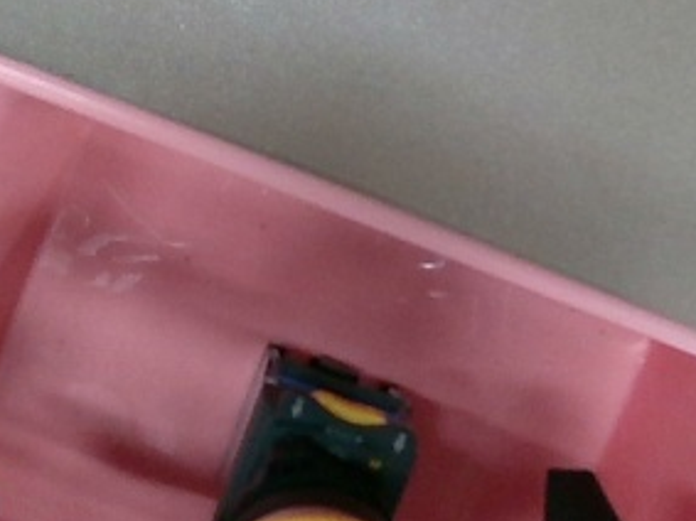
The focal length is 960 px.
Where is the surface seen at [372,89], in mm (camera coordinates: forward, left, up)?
(193, -5, 35)

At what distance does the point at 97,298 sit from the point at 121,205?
0.020 meters

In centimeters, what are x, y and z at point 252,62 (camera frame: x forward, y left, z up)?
(19.0, 2.0, 4.0)

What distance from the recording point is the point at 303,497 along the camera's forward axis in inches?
5.62

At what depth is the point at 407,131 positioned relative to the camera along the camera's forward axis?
19.5cm

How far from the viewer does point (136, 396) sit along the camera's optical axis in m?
0.203

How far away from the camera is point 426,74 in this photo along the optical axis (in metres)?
0.193

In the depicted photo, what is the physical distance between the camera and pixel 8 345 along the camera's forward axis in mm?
199

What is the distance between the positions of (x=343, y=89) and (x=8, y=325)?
84mm

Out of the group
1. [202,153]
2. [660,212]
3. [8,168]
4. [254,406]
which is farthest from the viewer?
[660,212]

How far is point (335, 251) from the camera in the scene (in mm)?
198

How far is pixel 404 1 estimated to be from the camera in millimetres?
189

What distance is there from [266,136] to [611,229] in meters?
0.075

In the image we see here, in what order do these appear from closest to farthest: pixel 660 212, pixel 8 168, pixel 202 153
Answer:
pixel 202 153 < pixel 8 168 < pixel 660 212

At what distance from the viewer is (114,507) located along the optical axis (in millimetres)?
208

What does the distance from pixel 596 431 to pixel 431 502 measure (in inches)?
1.52

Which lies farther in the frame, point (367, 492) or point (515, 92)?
point (515, 92)

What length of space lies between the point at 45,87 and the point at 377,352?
0.101m

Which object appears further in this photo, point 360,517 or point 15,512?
point 15,512

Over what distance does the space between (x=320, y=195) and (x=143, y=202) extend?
6.9cm

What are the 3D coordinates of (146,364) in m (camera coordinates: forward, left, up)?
(0.202, 0.042, -0.021)

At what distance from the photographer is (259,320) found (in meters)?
0.201

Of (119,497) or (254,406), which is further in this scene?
(119,497)
